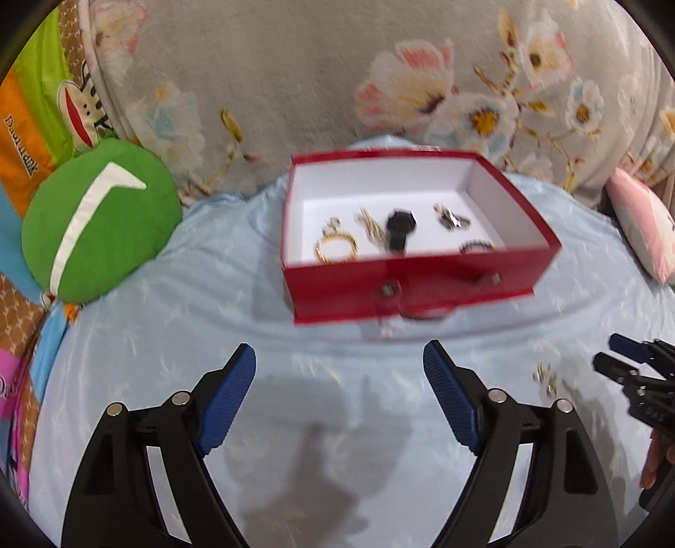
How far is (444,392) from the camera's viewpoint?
0.287 ft

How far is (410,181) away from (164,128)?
469 millimetres

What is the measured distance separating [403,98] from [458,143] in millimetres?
157

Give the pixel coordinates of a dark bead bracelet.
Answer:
[476, 247]

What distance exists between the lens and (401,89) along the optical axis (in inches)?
13.64

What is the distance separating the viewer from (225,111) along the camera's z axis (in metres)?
0.347

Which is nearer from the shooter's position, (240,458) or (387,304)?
(240,458)

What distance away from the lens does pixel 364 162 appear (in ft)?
1.291

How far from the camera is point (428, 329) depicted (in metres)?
0.267

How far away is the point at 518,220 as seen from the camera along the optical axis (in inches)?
12.14

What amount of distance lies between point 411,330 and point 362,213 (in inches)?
7.94

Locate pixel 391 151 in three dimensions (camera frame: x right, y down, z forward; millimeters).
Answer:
(88, -198, 381)

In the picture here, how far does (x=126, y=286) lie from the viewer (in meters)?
0.335

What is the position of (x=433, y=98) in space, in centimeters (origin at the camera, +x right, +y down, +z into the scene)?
(17.0, -31.0, 36.0)

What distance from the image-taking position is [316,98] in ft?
1.177

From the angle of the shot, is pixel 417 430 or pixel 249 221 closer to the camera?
pixel 417 430

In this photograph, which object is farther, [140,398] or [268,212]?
[268,212]

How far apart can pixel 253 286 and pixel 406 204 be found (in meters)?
0.282

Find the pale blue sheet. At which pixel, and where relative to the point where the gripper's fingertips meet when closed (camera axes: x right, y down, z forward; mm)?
(211, 295), offset (-167, -5, 185)
